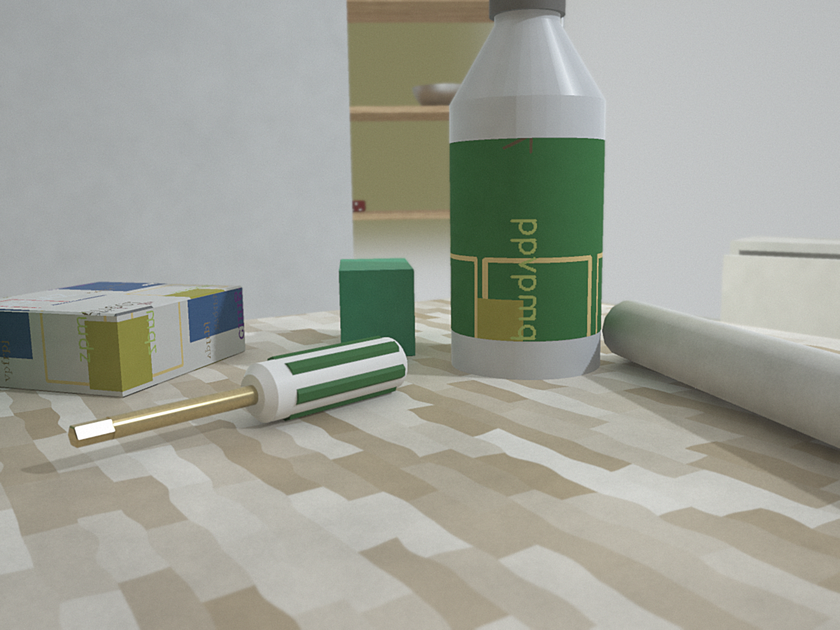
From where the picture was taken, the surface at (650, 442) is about 22.9 cm away.
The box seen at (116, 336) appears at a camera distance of 28.2 cm.
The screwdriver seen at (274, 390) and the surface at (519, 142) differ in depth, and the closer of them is the screwdriver seen at (274, 390).
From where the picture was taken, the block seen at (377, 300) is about 34.6 cm away.
